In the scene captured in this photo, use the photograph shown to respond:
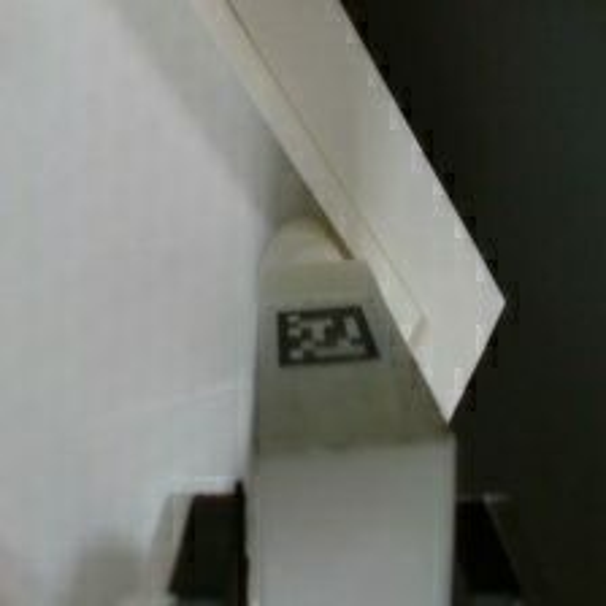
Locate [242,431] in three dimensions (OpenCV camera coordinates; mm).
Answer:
(-25, 29, 163)

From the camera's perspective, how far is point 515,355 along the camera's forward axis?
18.2 cm

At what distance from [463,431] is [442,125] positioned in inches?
2.91

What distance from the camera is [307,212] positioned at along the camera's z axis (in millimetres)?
155

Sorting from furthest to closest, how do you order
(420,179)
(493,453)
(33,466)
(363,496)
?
(493,453) → (33,466) → (420,179) → (363,496)

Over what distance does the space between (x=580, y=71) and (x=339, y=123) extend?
109 millimetres

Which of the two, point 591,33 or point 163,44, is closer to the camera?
point 163,44

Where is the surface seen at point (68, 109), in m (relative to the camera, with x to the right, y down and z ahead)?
(-0.076, -0.034, 0.136)

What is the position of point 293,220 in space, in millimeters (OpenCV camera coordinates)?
(-5, -16, 154)

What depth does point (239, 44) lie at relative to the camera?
0.384 feet

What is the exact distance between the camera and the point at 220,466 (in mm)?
164

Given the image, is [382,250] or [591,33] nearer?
[382,250]

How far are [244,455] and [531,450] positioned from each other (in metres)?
0.127

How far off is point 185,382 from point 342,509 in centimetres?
10.6

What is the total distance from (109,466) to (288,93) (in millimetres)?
101

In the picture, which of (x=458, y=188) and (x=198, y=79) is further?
(x=458, y=188)

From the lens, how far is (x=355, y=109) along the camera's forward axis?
0.405 feet

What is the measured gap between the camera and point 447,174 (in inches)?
6.45

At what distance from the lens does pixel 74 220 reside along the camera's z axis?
14.1 cm

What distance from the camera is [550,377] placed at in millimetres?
187

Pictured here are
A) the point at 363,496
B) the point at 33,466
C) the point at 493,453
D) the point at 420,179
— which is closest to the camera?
the point at 363,496

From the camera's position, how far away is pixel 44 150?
0.137 meters

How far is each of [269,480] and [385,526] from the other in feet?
0.059
